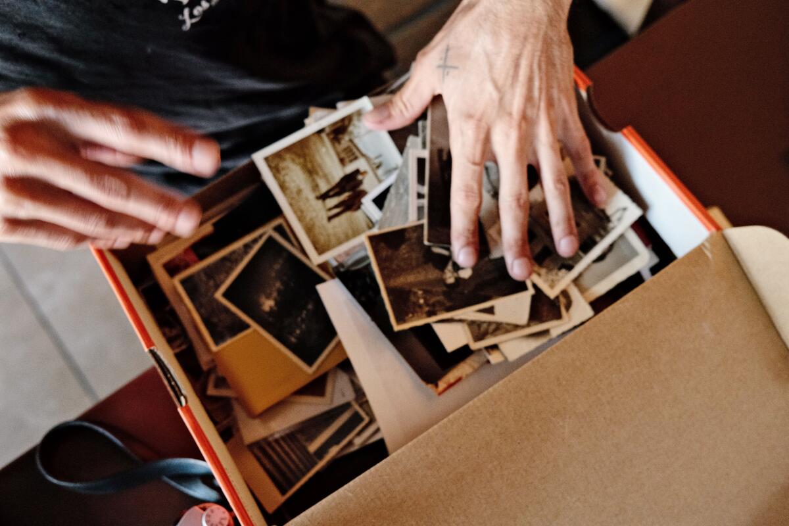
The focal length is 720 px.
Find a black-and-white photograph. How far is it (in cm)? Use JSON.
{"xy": [433, 278], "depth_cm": 42.1}
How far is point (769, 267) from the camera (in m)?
0.343
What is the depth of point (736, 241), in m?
0.351
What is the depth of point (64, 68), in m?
0.417
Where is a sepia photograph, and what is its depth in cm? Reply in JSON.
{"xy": [328, 178], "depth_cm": 45.6}
